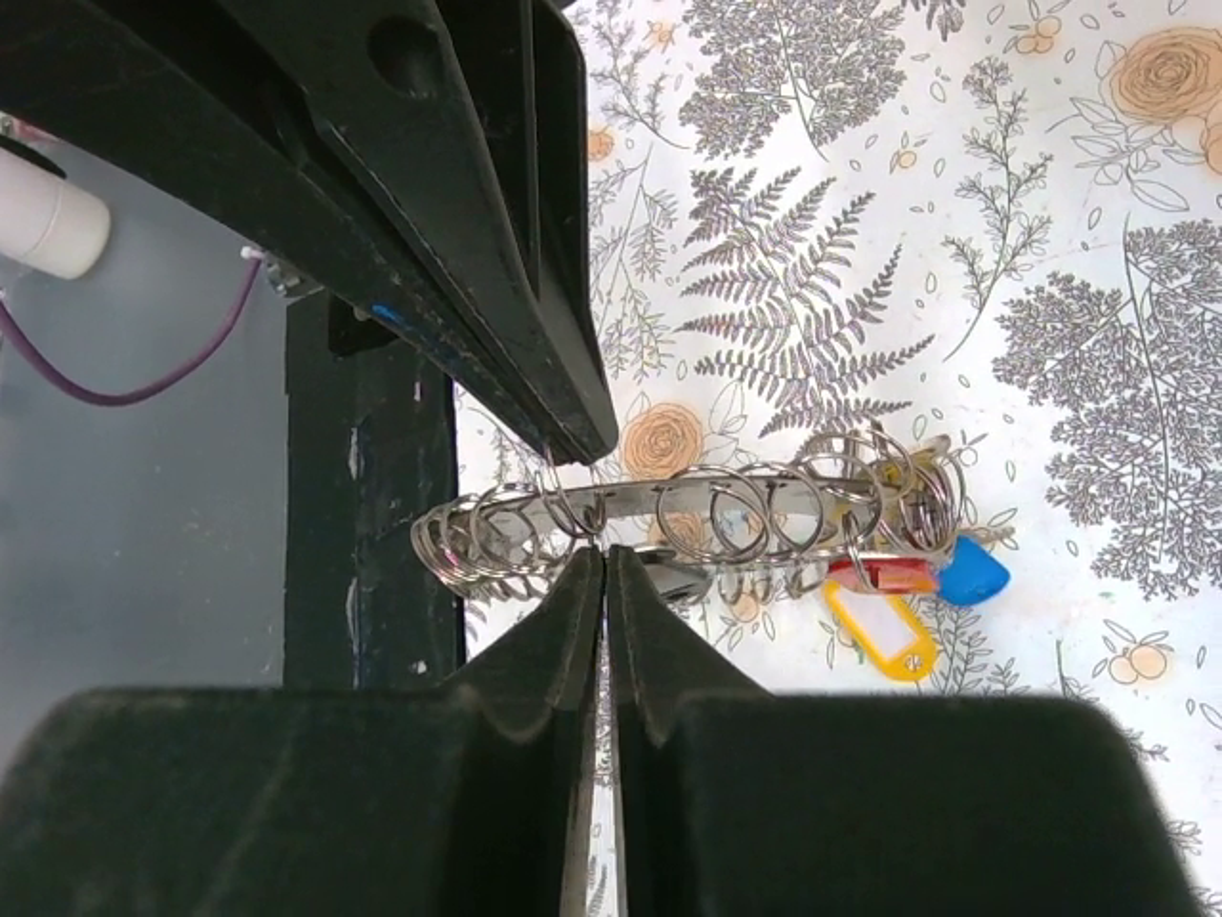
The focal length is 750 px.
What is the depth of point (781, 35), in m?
0.358
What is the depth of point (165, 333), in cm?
55.4
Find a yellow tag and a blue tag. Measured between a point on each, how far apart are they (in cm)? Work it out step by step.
Yellow tag: pixel (881, 621), depth ≈ 27.6 cm
Blue tag: pixel (974, 577), depth ≈ 25.3 cm
Gap across the image ≈ 3.1 cm
Depth gap = 27.6 - 25.3 = 2.3 cm
Total distance = √(gap across the image² + depth gap²) = √(3.1² + 2.3²) = 3.9 cm
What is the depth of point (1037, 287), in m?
0.279
